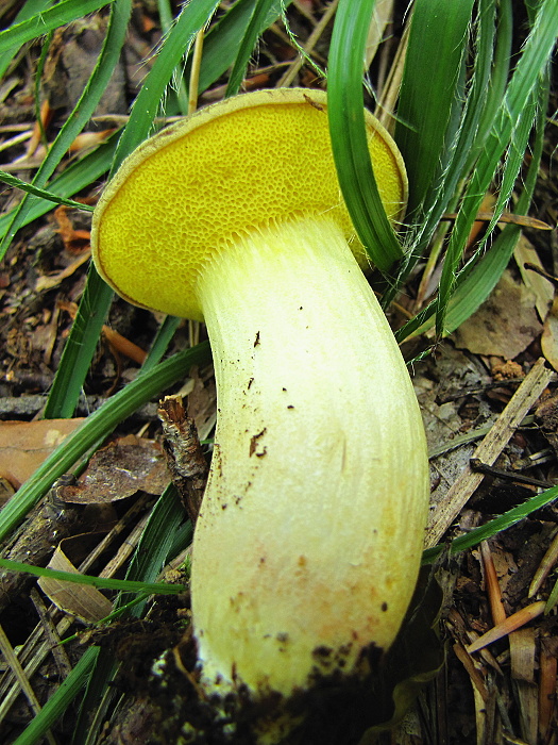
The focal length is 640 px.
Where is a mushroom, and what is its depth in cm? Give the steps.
Location: (279, 387)
Edges: (232, 98), (330, 677)
Apparent size = √((330 − 232)² + (677 − 98)²) = 587 px
Physical size ≈ 9.0 cm
Distance from the camera = focal length × physical size / apparent size = 640 × 9.0 / 587 = 9.8 cm
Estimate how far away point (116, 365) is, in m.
0.15
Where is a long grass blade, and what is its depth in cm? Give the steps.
Location: (497, 251)
Edges: (446, 330), (548, 81)
Apparent size = √((548 − 446)² + (330 − 81)²) = 269 px
Physical size ≈ 5.5 cm
Distance from the camera = focal length × physical size / apparent size = 640 × 5.5 / 269 = 13.1 cm
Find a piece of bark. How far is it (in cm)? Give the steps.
Location: (487, 451)
Edges: (425, 545), (544, 368)
Apparent size = √((544 − 425)² + (545 − 368)²) = 213 px
Physical size ≈ 4.0 cm
Distance from the camera = focal length × physical size / apparent size = 640 × 4.0 / 213 = 12.0 cm
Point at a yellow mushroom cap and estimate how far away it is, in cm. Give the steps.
Location: (225, 191)
Edges: (94, 252), (378, 122)
Apparent size = √((378 − 94)² + (252 − 122)²) = 312 px
Physical size ≈ 5.2 cm
Distance from the camera = focal length × physical size / apparent size = 640 × 5.2 / 312 = 10.7 cm
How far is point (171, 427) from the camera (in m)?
0.11
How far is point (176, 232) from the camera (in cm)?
11.0
